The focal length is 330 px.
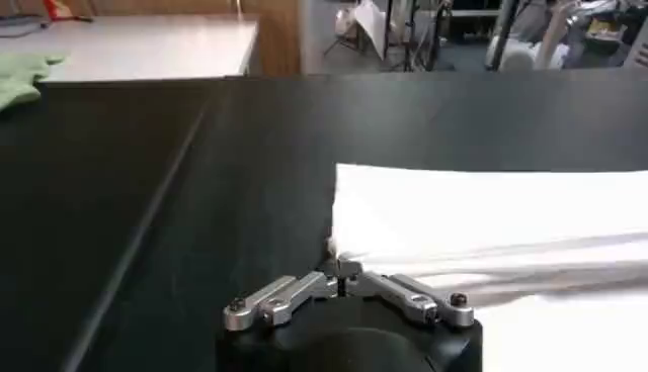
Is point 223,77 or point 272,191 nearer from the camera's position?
point 272,191

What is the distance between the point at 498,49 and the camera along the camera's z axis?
2338mm

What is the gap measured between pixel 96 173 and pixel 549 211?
0.465 m

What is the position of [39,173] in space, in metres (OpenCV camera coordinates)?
(-0.318, -0.015, 0.375)

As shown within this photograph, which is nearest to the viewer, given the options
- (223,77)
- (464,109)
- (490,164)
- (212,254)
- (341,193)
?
(212,254)

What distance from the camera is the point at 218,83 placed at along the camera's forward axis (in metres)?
0.576

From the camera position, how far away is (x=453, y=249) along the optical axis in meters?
0.250

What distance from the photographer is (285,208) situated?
32.3cm

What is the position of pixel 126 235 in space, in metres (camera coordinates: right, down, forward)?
(-0.174, 0.044, 0.296)

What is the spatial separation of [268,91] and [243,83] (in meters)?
0.059

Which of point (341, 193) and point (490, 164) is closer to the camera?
point (341, 193)

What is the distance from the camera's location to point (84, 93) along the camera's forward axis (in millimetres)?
557

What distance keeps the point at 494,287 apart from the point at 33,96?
696 millimetres

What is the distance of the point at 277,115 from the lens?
48.1 cm

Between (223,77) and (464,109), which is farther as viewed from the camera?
(223,77)

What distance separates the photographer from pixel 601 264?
22.8 centimetres

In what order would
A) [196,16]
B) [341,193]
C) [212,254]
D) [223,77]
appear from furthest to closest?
1. [196,16]
2. [223,77]
3. [341,193]
4. [212,254]

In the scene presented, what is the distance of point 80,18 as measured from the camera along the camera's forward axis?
1.009m

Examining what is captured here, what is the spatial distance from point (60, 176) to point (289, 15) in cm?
80.0

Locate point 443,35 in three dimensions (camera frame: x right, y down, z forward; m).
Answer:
(1.446, -1.778, 3.926)

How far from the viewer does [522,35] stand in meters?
2.788

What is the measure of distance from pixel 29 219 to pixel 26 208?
2.2 cm

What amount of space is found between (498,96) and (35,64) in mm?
851
